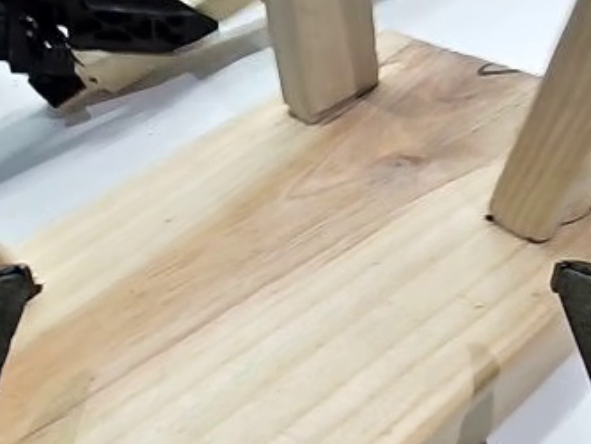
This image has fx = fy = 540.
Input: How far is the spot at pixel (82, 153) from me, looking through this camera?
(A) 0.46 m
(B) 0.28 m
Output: B
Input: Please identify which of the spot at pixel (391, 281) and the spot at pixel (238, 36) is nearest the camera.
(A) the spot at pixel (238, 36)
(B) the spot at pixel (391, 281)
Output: B
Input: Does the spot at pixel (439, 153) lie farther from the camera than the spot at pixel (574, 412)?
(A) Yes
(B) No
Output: A
